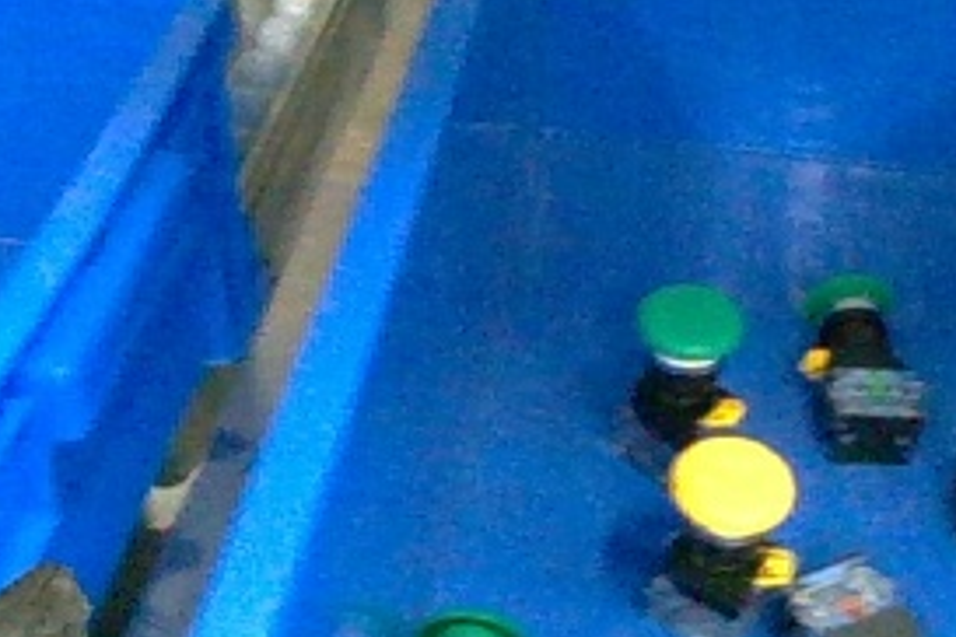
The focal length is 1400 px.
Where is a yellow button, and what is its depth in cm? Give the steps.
Location: (730, 484)
Endpoints: (689, 444), (771, 526)
Apparent size = √((771 - 689)² + (526 - 444)²) = 116 px
Physical size ≈ 4.1 cm
Depth = focal length · physical size / apparent size = 1400 · 4.1 / 116 = 49.5 cm
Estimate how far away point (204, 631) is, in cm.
29.2
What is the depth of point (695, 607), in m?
0.478
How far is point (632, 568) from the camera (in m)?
0.505
